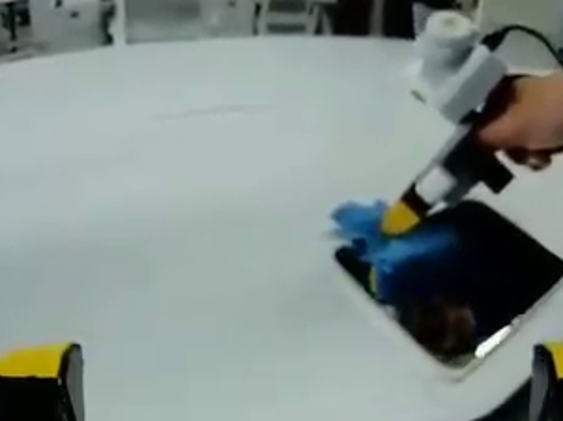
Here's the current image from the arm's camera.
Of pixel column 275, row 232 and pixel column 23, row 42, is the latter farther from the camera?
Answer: Yep.
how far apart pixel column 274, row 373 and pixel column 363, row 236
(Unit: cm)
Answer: 16.1
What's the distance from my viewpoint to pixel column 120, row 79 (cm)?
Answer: 76.3
